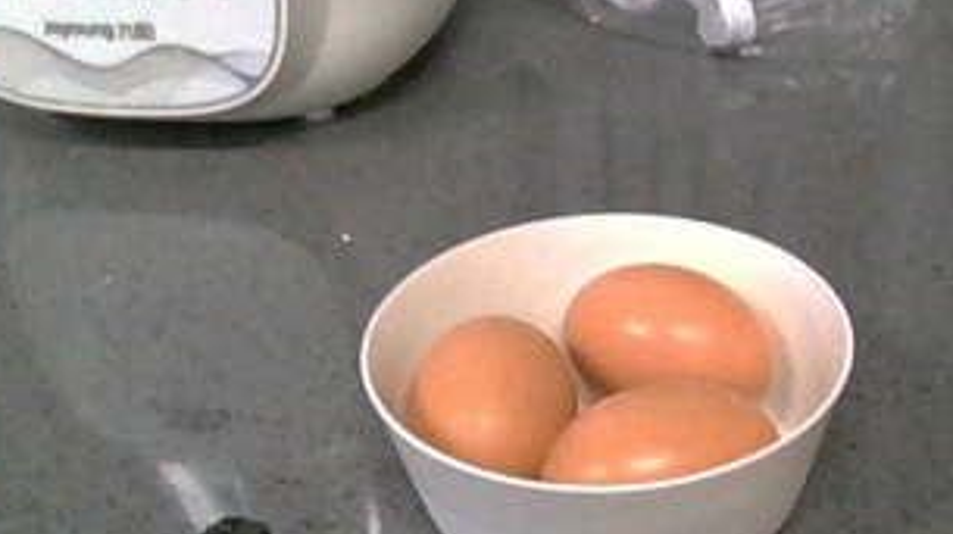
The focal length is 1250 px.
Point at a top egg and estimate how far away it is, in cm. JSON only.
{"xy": [645, 323], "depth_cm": 32.3}
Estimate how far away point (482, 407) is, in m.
0.29
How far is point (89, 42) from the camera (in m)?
0.47
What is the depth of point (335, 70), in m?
0.50
